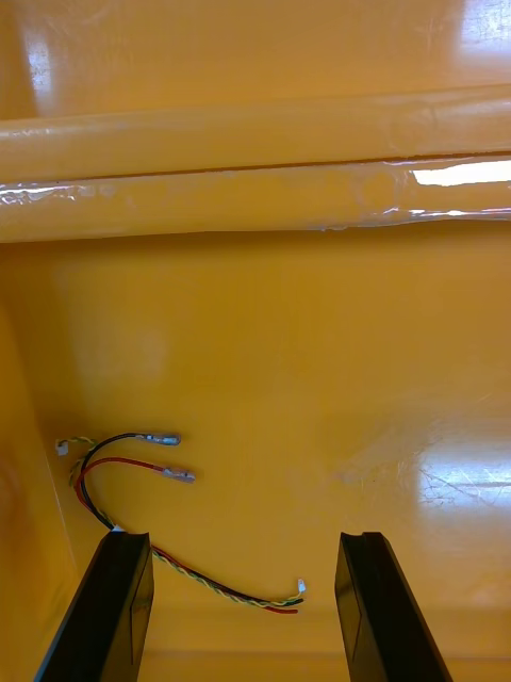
Prompt: Depth of point column 138, row 266 from the viewer?
Response: 18.4 centimeters

Prompt: Point column 268, row 80 is less than 20 centimeters from camera, true?
Response: Yep

Prompt: In three-dimensional space, how far apart are point column 483, row 35 and point column 105, row 109?
Response: 14.1 centimeters

Prompt: Could you estimate how far point column 306, row 522 is from the camera?
Response: 22.7 centimeters

Prompt: checking depth order, point column 16, row 296 or point column 105, row 109 nearer the camera?
Response: Point column 105, row 109

Prompt: Point column 483, row 35 — depth?
Response: 14.8 centimeters

